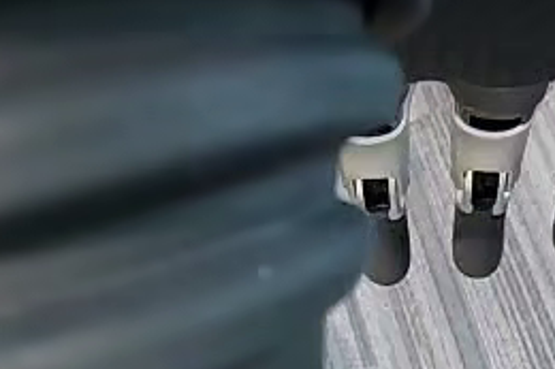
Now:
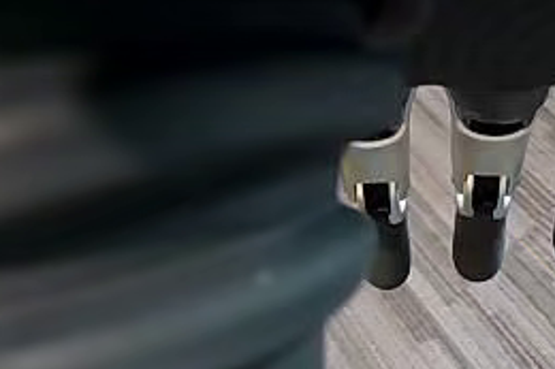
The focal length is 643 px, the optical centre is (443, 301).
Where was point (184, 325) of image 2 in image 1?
on the gripper
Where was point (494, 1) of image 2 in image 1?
on the gripper
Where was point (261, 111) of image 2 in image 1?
on the gripper
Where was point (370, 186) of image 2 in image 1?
on the gripper
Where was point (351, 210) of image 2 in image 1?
on the gripper
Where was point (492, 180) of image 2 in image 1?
on the gripper
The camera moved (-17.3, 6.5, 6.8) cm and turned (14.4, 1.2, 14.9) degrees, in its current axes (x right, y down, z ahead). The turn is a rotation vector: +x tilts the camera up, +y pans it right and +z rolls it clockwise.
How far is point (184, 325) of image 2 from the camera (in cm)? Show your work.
Same point in image 1: it moves with the camera, so can't triangulate
Depth ≈ 5.1 cm
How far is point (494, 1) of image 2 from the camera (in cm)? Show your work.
Same point in image 1: it moves with the camera, so can't triangulate
Depth ≈ 6.9 cm
